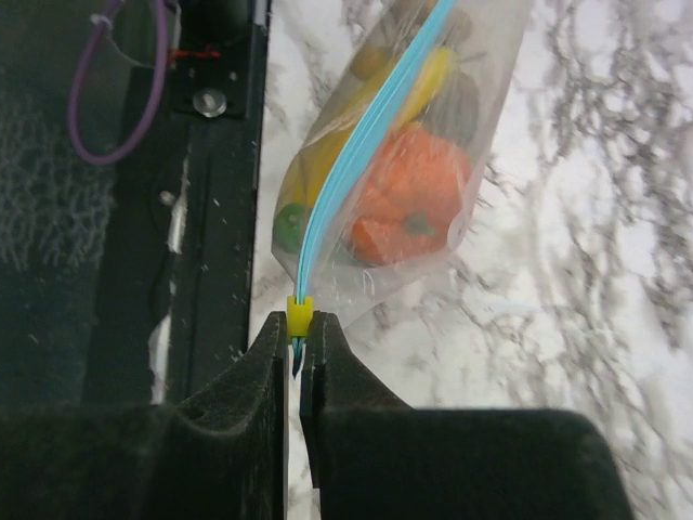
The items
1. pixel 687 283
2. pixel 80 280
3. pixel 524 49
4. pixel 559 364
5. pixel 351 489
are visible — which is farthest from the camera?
pixel 524 49

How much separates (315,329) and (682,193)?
486 millimetres

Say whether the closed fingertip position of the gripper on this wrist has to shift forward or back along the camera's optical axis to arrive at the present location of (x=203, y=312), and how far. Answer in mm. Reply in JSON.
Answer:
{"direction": "forward", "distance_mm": 230}

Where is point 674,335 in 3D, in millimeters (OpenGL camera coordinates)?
(290, -67, -425)

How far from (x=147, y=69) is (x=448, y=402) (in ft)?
1.311

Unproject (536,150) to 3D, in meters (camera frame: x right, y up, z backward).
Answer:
(0.183, 0.106, -0.460)

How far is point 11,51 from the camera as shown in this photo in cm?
41.7

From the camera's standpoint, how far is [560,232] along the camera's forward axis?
1.440 feet

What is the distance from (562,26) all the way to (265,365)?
0.549 metres

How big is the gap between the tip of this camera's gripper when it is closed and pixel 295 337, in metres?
0.024

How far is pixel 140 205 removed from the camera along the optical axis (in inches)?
15.50

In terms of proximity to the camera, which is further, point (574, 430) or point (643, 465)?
point (643, 465)

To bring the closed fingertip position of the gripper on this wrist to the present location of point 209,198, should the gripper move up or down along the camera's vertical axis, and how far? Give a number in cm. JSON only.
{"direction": "up", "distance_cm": 7.3}

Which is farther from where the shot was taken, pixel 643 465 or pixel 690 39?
pixel 690 39

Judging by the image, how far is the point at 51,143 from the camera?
398 mm

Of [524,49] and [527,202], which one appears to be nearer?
[527,202]

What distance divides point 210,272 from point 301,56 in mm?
231

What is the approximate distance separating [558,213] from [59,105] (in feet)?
1.531

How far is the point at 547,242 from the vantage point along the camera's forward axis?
434 mm

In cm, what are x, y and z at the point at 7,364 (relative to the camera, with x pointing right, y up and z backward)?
(-26.2, -8.1, -34.7)

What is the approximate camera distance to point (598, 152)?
1.537 feet

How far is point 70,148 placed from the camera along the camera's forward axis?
0.399 meters

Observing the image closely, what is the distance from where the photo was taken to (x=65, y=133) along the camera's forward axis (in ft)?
1.319

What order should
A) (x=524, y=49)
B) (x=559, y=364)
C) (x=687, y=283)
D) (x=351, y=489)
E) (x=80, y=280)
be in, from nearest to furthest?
1. (x=351, y=489)
2. (x=80, y=280)
3. (x=559, y=364)
4. (x=687, y=283)
5. (x=524, y=49)

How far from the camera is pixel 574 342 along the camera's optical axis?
0.412 metres

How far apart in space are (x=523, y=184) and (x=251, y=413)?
16.88 inches

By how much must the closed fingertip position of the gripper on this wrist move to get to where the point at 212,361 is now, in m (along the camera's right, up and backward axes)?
(-0.094, -0.061, -0.220)
